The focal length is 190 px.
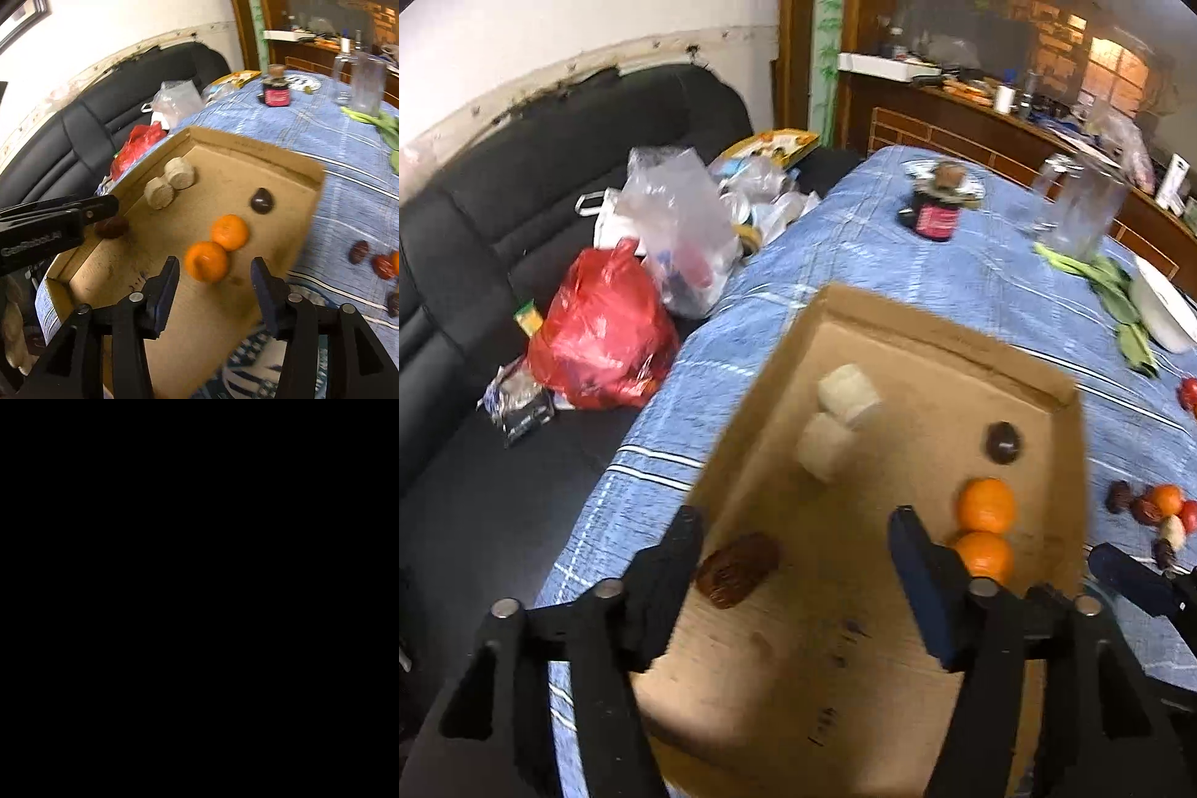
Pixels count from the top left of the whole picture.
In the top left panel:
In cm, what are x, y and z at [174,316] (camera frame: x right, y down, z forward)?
(-2.5, 10.5, 14.6)

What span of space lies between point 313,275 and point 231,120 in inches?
9.85

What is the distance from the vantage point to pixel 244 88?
1.315 ft

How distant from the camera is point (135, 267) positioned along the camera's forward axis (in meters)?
0.184

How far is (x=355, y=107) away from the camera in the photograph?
254mm

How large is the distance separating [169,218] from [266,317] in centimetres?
16.1

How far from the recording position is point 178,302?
0.153 metres

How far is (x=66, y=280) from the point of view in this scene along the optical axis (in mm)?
189

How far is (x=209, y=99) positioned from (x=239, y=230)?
851mm

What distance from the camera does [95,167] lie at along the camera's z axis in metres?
0.844

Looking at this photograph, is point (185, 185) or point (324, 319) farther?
point (185, 185)

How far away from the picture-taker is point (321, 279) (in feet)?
0.434

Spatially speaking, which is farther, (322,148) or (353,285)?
(322,148)

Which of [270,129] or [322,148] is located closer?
[322,148]

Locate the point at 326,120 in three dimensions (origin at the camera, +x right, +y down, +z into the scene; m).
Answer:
(0.227, -0.151, 0.266)

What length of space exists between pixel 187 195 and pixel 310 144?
175 millimetres

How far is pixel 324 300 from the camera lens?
120 millimetres
